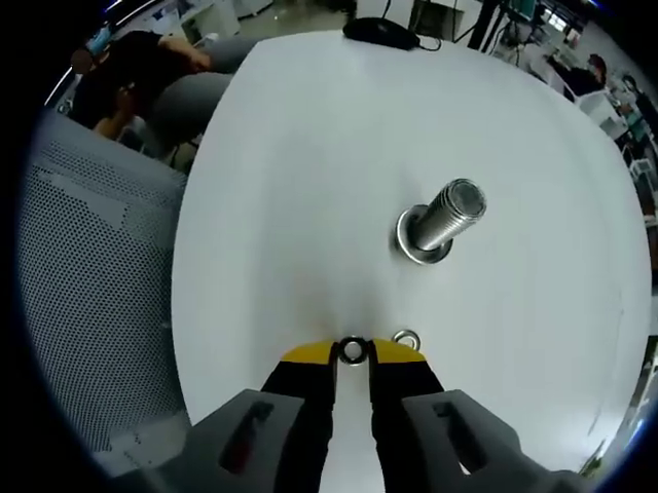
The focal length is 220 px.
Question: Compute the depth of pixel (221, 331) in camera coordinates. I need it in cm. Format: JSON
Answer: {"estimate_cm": 12.5}

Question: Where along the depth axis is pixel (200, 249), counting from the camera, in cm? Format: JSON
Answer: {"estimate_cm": 13.9}

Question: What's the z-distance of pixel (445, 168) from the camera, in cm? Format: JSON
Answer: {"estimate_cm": 15.2}

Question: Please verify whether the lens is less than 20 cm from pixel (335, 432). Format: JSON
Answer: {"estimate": true}

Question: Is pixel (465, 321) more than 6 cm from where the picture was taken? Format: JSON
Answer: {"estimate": true}

